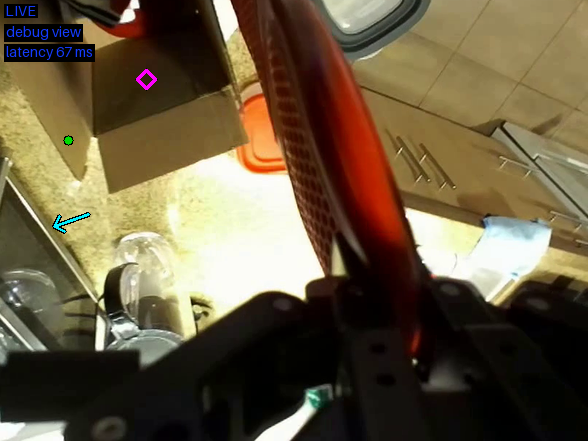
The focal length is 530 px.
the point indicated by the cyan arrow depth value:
94.5 centimeters.
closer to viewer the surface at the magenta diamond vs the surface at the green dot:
The surface at the green dot.
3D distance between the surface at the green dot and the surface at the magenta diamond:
17.9 centimeters.
